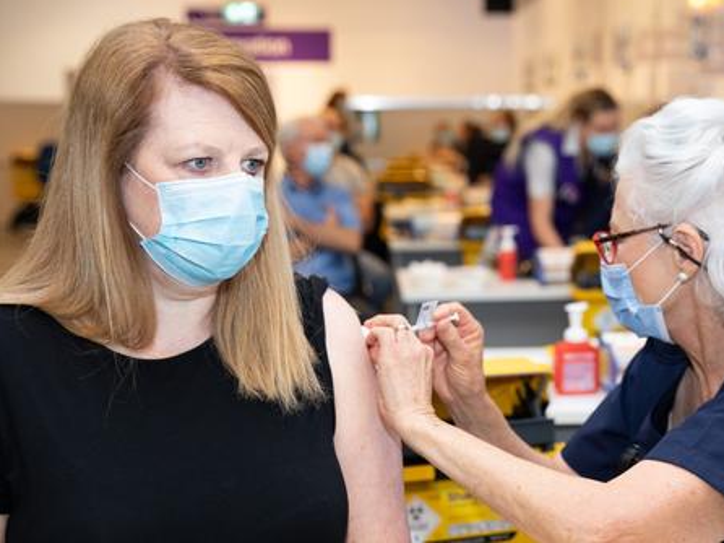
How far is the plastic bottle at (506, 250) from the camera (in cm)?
414.8
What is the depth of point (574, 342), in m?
2.412
